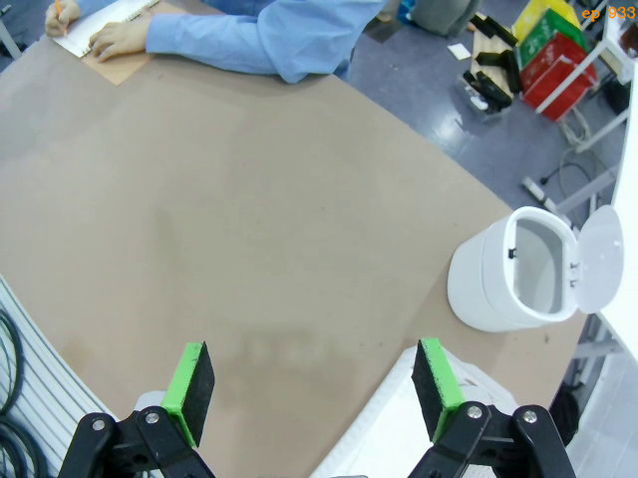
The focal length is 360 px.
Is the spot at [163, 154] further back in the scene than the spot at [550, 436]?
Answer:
yes
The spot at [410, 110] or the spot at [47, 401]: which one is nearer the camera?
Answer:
the spot at [47, 401]
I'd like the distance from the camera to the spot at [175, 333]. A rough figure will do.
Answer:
about 42 cm
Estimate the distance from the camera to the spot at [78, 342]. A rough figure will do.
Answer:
about 39 cm
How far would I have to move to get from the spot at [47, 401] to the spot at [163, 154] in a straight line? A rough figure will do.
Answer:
about 49 cm
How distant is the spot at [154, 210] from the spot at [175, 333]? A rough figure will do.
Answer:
about 17 cm
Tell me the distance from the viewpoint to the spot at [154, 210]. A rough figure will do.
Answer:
about 46 cm
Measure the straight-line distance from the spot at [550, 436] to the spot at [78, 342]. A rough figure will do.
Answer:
about 50 cm
